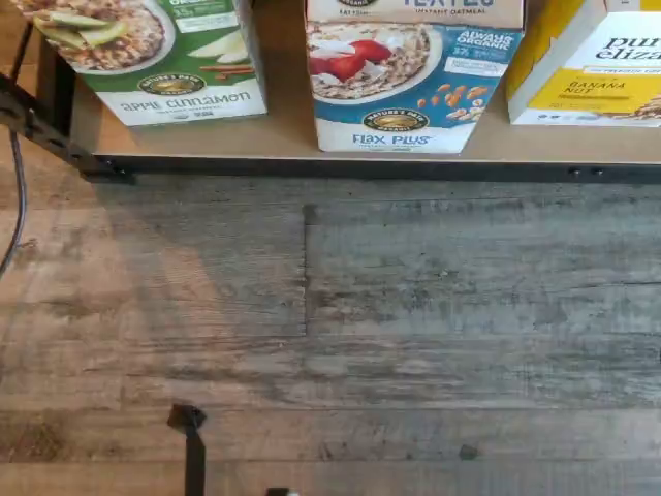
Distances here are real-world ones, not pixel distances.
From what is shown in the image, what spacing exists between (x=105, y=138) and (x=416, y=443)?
398 mm

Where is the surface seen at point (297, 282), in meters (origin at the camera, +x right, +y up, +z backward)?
(-0.041, -0.023, -0.613)

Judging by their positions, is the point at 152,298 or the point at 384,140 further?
the point at 152,298

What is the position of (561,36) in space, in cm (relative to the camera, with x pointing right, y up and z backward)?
(14.8, 14.8, -41.9)

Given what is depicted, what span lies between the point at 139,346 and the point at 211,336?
0.230 feet

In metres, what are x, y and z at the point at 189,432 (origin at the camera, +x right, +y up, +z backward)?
(-0.144, -0.166, -0.600)

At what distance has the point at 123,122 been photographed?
0.532 m

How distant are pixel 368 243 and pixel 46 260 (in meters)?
0.319

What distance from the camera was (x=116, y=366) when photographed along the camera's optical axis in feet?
1.997

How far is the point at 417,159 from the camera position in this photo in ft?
1.796

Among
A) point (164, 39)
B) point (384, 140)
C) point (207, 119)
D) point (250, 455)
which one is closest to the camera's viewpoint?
point (164, 39)

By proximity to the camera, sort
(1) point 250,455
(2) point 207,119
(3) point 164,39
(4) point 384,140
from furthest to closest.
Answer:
(1) point 250,455 > (2) point 207,119 > (4) point 384,140 > (3) point 164,39

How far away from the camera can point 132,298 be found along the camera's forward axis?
0.616 meters

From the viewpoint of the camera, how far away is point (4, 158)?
0.636 meters

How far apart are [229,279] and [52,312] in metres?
0.177

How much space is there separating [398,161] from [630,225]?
247 mm

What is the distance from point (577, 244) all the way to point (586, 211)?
0.034 metres

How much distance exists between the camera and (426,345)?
1.980 ft

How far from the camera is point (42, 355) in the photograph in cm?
61.2

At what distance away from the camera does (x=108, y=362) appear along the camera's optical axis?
0.610 meters

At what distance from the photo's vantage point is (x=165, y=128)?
1.807ft

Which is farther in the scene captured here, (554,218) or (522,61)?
(554,218)

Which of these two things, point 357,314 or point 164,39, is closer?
point 164,39
